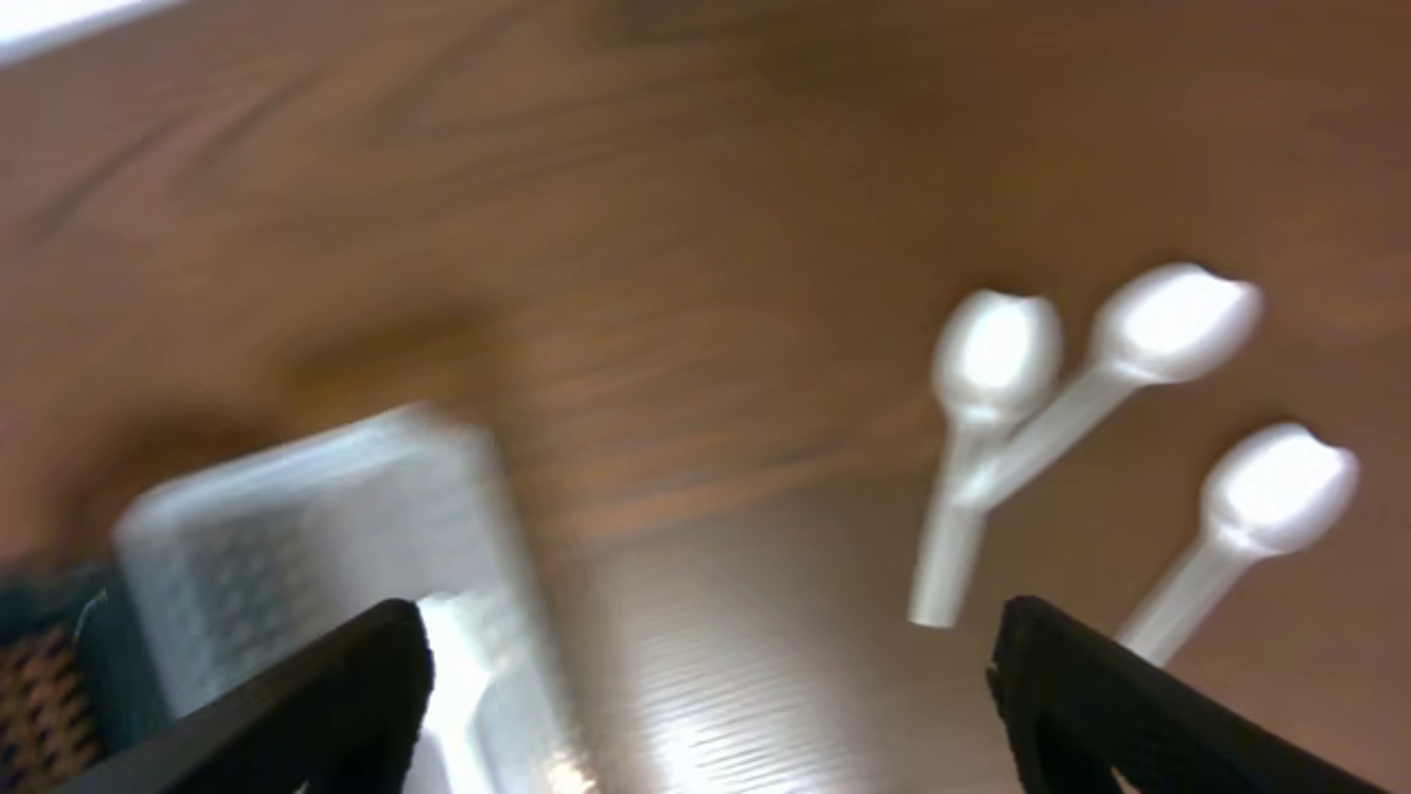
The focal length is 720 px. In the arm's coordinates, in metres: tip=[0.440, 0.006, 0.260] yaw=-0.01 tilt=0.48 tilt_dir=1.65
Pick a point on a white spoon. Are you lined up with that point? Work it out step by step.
White spoon: pixel (1282, 484)
Spot straight below the gripper: (728, 488)
Offset right in the picture ≈ 0.271 m
Offset up in the picture ≈ 0.005 m
Picture right, in the arm's axes = (cos(yaw), sin(yaw)) = (cos(-0.01), sin(-0.01)) = (1.000, -0.010)
Picture up, in the arm's axes = (-sin(yaw), cos(yaw)) = (0.010, 1.000)
Move = offset right · picture right + offset up · picture up = 0.271 · (1.000, -0.010) + 0.005 · (0.010, 1.000) = (0.271, 0.002) m
Target = tip + move = (0.440, 0.006) + (0.271, 0.002) = (0.711, 0.008) m
Length of the move = √(0.271² + 0.002²) = 0.271 m
Lined up (within 0.02 m)? 0.271 ≥ 0.02, so no
